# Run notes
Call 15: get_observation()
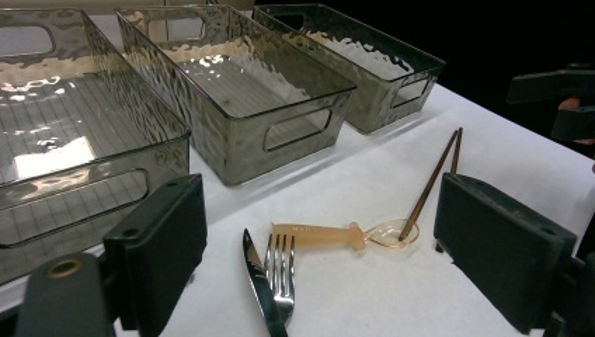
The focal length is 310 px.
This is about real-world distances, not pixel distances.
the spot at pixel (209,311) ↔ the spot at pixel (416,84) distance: 35.6 cm
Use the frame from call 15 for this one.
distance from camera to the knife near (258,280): 21.1 cm
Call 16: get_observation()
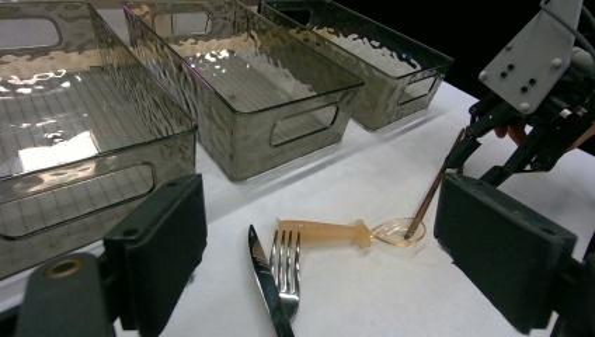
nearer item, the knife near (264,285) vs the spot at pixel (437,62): the knife near (264,285)
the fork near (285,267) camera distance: 22.6 cm
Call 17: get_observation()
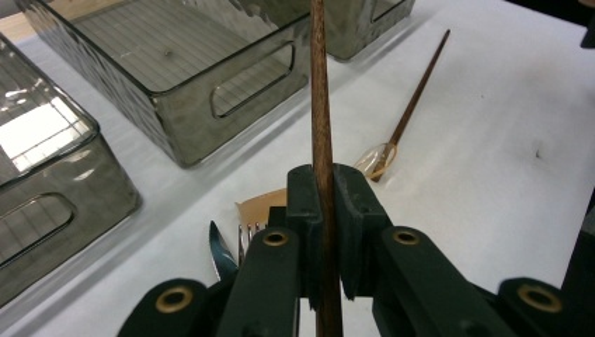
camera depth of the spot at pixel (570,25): 39.6 cm
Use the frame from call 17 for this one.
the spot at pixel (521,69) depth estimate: 33.5 cm
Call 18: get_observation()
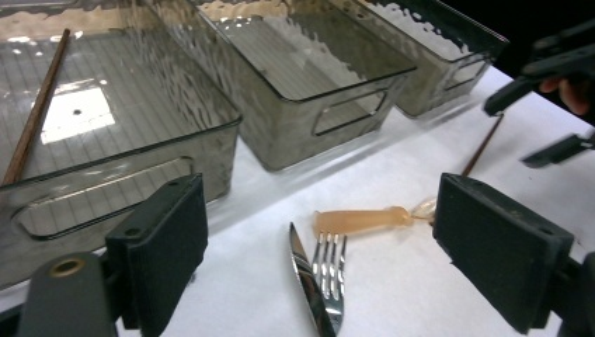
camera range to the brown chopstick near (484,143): 35.5 cm
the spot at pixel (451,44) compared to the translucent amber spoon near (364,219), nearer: the translucent amber spoon near (364,219)
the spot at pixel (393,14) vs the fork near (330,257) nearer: the fork near (330,257)
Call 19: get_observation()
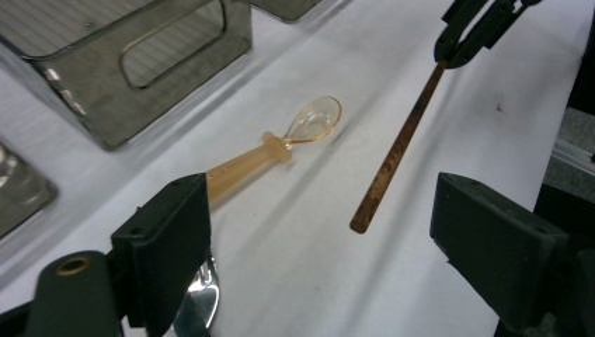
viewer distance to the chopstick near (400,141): 13.1 cm
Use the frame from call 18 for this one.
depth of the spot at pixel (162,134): 25.6 cm
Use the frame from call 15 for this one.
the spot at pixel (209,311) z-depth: 19.8 cm
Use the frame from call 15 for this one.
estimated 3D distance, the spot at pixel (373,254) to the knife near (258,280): 10.1 cm
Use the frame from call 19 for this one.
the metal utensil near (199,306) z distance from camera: 15.6 cm
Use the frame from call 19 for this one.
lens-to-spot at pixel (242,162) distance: 19.2 cm
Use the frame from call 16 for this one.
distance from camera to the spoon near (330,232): 25.2 cm
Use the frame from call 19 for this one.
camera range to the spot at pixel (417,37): 29.4 cm
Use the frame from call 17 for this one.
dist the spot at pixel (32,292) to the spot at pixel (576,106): 47.6 cm
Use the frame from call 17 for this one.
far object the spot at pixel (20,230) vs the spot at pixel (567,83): the spot at pixel (567,83)
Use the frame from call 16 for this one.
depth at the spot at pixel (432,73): 39.8 cm
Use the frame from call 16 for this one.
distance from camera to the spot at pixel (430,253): 26.3 cm
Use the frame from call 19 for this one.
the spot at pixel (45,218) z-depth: 17.8 cm
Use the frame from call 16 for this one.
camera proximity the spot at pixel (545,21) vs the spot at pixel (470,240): the spot at pixel (470,240)
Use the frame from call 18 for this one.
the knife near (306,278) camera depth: 19.8 cm
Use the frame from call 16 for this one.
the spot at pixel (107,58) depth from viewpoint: 34.2 cm
